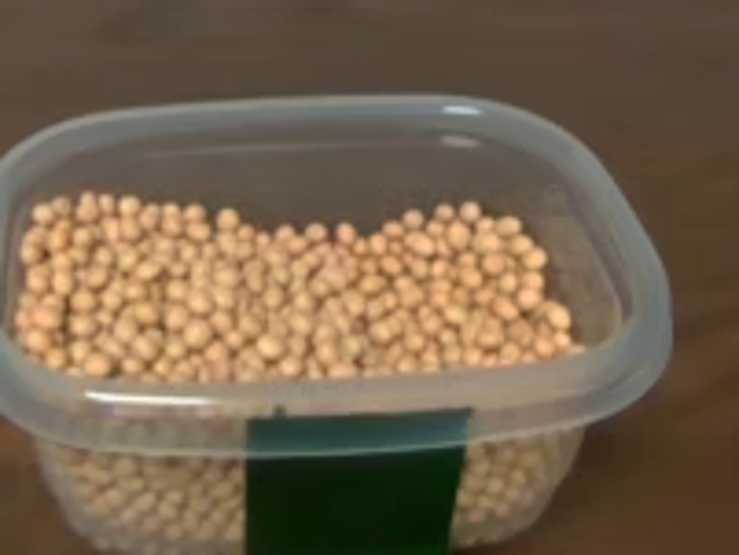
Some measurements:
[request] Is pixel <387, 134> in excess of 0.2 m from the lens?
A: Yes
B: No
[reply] A
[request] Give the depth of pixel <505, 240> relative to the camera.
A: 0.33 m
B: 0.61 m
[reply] A
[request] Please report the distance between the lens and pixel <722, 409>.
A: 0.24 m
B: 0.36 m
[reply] B
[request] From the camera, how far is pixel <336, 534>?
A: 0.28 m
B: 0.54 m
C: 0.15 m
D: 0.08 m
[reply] A
